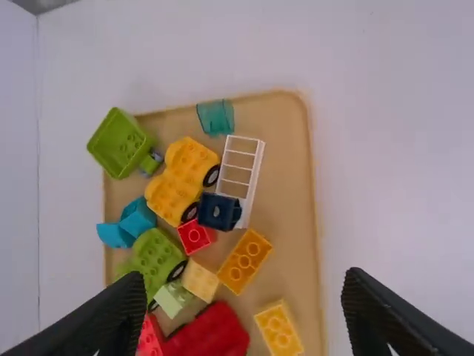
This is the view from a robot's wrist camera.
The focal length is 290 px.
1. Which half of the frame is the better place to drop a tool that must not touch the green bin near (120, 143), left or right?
Right.
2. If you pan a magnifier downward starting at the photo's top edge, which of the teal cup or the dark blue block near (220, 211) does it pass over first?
The teal cup.
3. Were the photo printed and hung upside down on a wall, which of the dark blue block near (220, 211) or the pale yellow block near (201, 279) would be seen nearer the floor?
The dark blue block.
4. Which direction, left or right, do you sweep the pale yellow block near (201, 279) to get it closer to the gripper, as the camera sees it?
Right.
